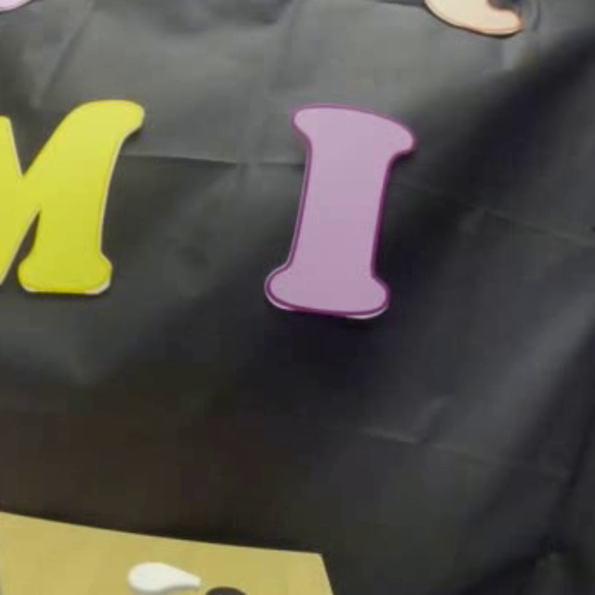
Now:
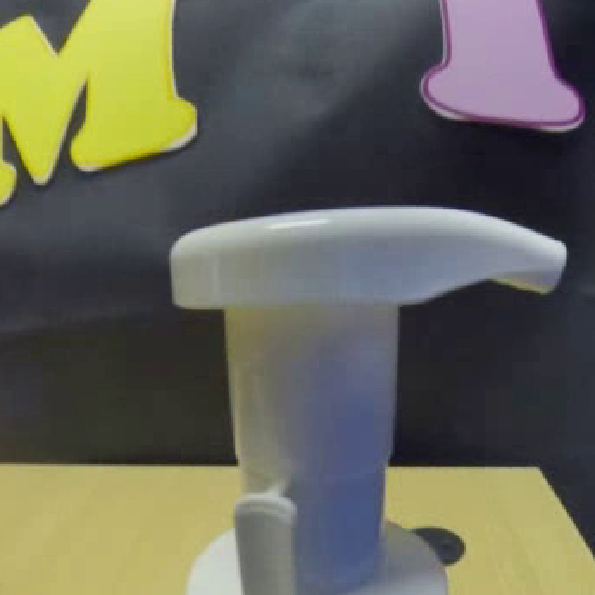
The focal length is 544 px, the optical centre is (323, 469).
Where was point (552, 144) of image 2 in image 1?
[361, 325]
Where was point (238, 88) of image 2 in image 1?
[145, 254]
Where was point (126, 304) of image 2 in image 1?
[45, 405]
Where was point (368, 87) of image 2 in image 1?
[229, 278]
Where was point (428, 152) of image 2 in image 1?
[262, 333]
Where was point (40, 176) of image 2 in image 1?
out of view
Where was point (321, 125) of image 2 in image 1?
[203, 298]
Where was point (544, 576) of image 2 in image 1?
out of view
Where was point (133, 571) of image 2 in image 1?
out of view
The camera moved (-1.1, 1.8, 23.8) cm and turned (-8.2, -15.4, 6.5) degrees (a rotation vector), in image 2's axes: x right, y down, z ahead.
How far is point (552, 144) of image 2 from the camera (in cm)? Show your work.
Same point in image 1: (361, 325)
Lens distortion: too large to triangulate
Depth ≈ 39.1 cm
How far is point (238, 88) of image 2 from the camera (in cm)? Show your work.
Same point in image 1: (145, 254)
Lens distortion: too large to triangulate
Depth ≈ 38.6 cm
